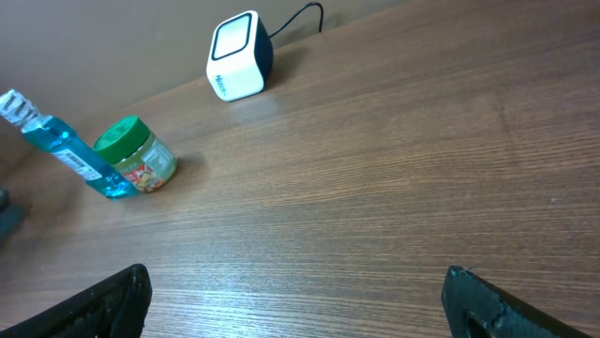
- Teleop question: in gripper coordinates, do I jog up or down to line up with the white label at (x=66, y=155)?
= down
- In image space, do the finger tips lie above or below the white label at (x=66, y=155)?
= below
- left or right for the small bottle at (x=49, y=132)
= left
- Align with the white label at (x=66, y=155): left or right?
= left
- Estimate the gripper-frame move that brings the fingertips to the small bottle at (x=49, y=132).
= left 11.9 inches, down 1.6 inches, forward 10.8 inches
